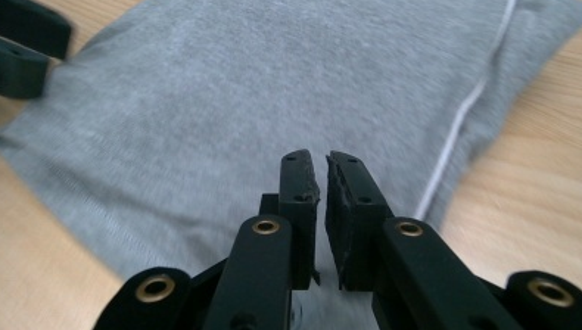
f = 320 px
**Question:** Depth reading at the point at (x=75, y=217)?
a) 0.260 m
b) 0.148 m
**Answer:** b

**Question:** From this vantage point, how far off is the cloth at (x=239, y=86)?
a) 0.765 m
b) 0.373 m
c) 0.182 m
**Answer:** c

**Question:** Could you estimate how far the point at (x=551, y=301) is from the camera?
a) 0.033 m
b) 0.020 m
c) 0.091 m
d) 0.055 m
**Answer:** d

